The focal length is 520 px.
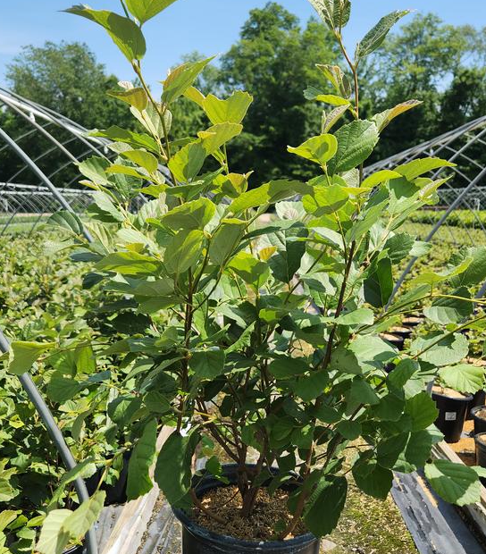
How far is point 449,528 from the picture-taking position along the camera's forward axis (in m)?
2.55

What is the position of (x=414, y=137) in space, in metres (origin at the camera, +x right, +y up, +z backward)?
(11.59, 9.43, -35.00)

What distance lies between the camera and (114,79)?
4046 centimetres

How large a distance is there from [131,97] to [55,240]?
0.44 metres

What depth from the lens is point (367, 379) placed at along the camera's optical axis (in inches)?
36.7

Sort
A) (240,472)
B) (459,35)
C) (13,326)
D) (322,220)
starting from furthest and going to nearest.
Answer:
(459,35) → (13,326) → (240,472) → (322,220)

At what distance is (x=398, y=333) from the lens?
5736mm

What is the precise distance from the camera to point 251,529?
3.95 feet

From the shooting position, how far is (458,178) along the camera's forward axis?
31235 millimetres

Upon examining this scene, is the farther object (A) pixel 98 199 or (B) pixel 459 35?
(B) pixel 459 35

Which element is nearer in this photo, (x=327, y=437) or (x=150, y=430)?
(x=150, y=430)

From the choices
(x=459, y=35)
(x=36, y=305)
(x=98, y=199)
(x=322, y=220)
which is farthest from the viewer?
(x=459, y=35)

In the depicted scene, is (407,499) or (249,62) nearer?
(407,499)

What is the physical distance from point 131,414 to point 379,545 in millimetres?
1963

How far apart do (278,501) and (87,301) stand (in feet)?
7.60

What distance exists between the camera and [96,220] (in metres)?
1.09

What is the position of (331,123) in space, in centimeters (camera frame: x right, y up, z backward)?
(14, 25, -83)

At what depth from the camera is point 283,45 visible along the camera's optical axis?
34.0 metres

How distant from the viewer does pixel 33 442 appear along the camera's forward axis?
1.87 m

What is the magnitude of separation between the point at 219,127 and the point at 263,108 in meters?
33.8

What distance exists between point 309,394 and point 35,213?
18.9m

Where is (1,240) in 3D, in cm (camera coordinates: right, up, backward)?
(-305, 46, -668)

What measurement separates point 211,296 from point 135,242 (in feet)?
0.90
